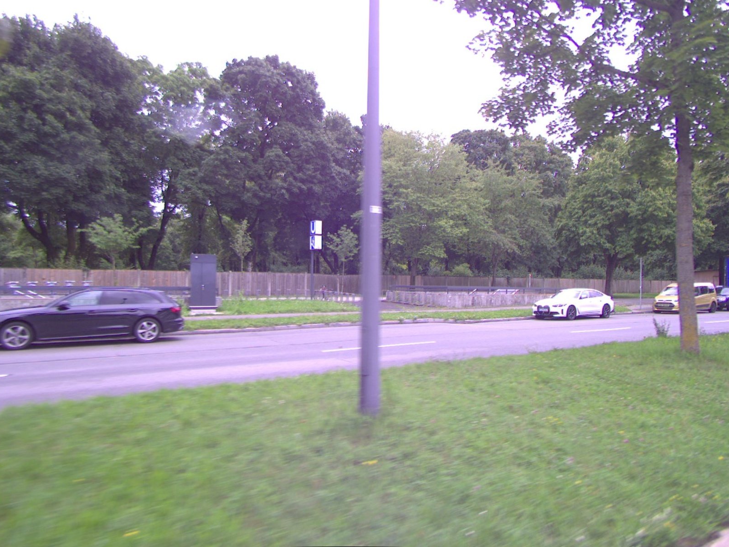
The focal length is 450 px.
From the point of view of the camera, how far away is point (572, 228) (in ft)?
126

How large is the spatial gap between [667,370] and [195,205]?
170 feet

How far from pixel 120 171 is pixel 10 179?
680 centimetres

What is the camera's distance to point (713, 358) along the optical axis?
7.05 meters

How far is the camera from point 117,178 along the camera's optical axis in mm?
32699

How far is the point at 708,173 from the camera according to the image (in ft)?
41.3

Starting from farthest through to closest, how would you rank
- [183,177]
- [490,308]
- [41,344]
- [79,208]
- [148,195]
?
1. [148,195]
2. [183,177]
3. [79,208]
4. [490,308]
5. [41,344]

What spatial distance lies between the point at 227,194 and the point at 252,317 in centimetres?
2051

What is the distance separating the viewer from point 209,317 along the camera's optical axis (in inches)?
605

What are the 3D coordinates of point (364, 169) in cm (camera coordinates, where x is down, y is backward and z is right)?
(-92, -416, -1)

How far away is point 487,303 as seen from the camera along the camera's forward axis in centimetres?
2543

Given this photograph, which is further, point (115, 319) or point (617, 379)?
point (115, 319)

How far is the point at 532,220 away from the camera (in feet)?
127

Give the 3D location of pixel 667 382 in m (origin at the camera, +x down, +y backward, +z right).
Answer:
(1.35, -5.91, 3.90)

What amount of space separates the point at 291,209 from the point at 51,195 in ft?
72.1

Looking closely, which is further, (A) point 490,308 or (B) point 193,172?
(B) point 193,172

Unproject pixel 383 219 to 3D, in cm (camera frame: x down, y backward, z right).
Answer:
(-409, -3548, 145)

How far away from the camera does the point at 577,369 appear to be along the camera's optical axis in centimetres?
656

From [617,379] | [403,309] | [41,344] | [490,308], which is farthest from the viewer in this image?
[490,308]

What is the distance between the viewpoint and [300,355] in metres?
8.65

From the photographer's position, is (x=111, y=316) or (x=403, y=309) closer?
(x=111, y=316)

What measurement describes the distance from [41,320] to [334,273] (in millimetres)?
28041

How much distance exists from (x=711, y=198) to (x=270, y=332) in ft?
148
